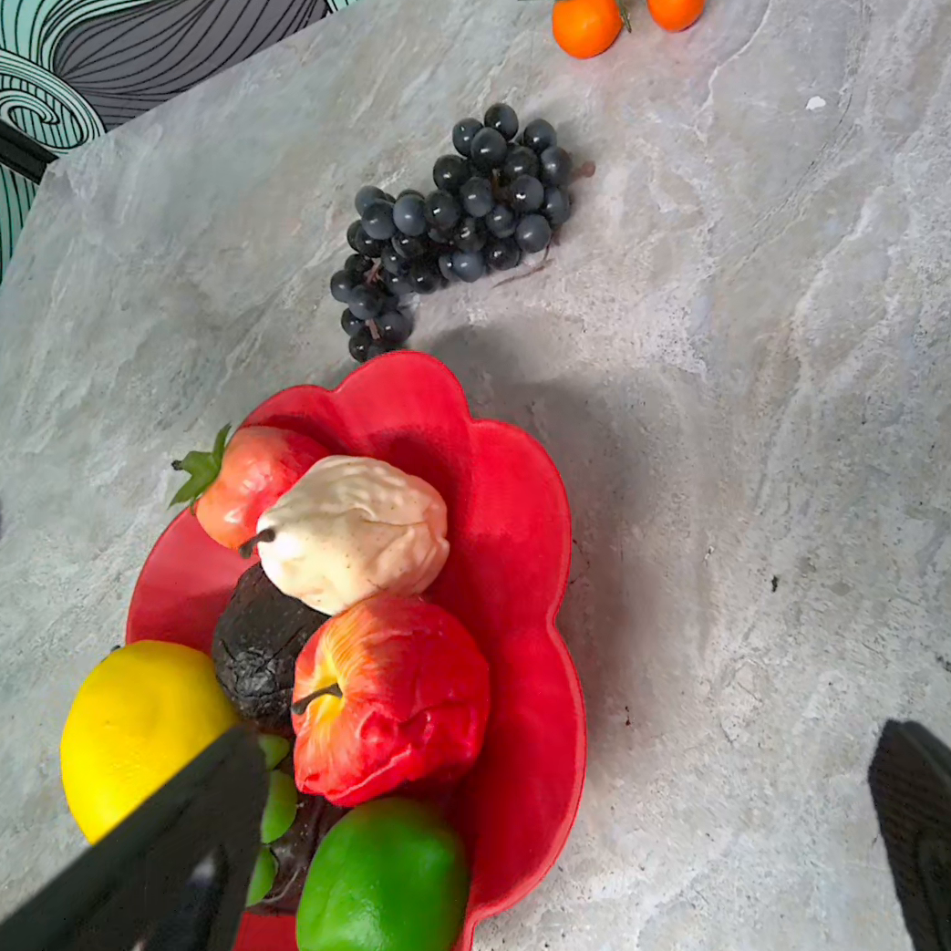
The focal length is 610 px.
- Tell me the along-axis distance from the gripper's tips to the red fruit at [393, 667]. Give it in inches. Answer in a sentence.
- Ignoring sideways offset, the red fruit at [393, 667] is ahead of the fingertips along the gripper's pointing direction by 3.7 inches.
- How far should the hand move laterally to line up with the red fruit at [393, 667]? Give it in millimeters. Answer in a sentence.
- The lateral move that lines the hand up with the red fruit at [393, 667] is 60 millimeters to the left.
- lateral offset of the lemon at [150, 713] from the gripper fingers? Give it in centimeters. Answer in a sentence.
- The lateral move that lines the hand up with the lemon at [150, 713] is 16.8 centimeters to the left.
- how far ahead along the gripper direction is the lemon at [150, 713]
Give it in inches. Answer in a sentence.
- The lemon at [150, 713] lies ahead of the gripper tips, along the gripper axis, by 4.3 inches.
